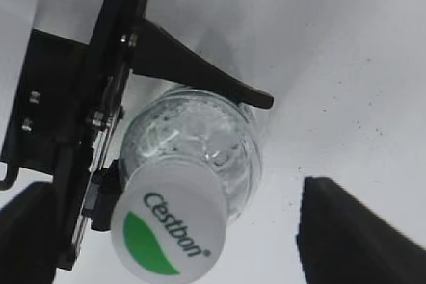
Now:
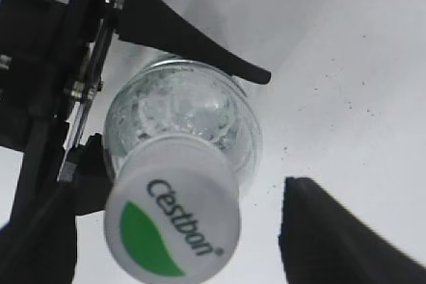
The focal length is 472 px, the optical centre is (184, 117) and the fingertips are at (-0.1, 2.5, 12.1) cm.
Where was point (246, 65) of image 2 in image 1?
[251, 92]
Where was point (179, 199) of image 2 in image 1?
[170, 209]
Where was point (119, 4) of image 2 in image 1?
[133, 42]
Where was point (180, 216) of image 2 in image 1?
[172, 223]
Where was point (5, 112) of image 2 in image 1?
[35, 140]
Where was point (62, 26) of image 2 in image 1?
[83, 64]
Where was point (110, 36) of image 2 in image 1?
[127, 69]
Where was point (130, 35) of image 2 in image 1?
[142, 70]
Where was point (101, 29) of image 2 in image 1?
[119, 64]
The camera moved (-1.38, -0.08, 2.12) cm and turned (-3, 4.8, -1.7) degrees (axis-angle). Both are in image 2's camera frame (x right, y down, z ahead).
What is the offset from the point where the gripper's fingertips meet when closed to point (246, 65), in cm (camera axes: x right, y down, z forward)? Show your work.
In image 1: (251, 92)
Lens distortion: small
With the camera's turn undone = (251, 92) rotated by (3, -4.8, 1.7) degrees = (212, 69)
Parallax in x = 212 - 246 = -34 px
Pixels from centre = 212 - 184 = 28 px
Depth = (focal length × move right - pixels from centre × move ahead) / parallax = (472 × (-1.38) - 28 × 2.12) / (-34) = (-651.36 - 59.36) / (-34) = -710.72 / (-34) = 20.9 cm
Right of the camera = (x - centre x) × depth / focal length = (246 - 184) × 20.9 / 472 = 2.7 cm
Down from the camera = (y - centre y) × depth / focal length = (65 - 117) × 20.9 / 472 = -2.3 cm
From the fingertips = (right, down, depth) - fingertips = (2.7, -2.3, 20.9) - (-0.1, 2.5, 12.1) = (2.8, -4.8, 8.8) cm
Between the fingers? no
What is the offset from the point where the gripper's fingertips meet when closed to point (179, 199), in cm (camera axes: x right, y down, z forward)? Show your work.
In image 1: (170, 209)
Lens distortion: small
With the camera's turn undone = (170, 209) rotated by (3, -4.8, 1.7) degrees = (128, 183)
Parallax in x = 128 - 179 = -51 px
Pixels from centre = 128 - 184 = -56 px
Depth = (focal length × move right - pixels from centre × move ahead) / parallax = (472 × (-1.38) - (-56) × 2.12) / (-51) = (-651.36 - (-118.72)) / (-51) = -532.64 / (-51) = 10.4 cm
Right of the camera = (x - centre x) × depth / focal length = (179 - 184) × 10.4 / 472 = -0.1 cm
Down from the camera = (y - centre y) × depth / focal length = (199 - 117) × 10.4 / 472 = 1.8 cm
From the fingertips = (right, down, depth) - fingertips = (-0.1, 1.8, 10.4) - (-0.1, 2.5, 12.1) = (0.0, -0.7, -1.7) cm
Between the fingers? maybe
